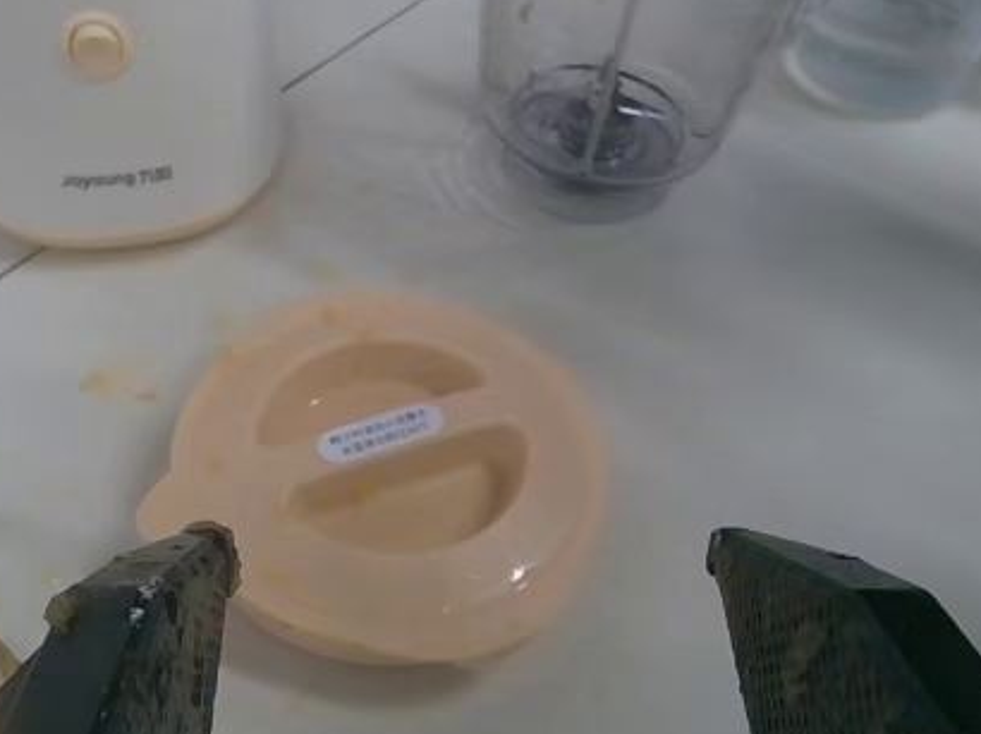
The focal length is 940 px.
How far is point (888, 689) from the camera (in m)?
0.07
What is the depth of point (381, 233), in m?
0.38
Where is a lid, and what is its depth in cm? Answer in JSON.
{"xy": [403, 469], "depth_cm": 27.9}
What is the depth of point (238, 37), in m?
0.33
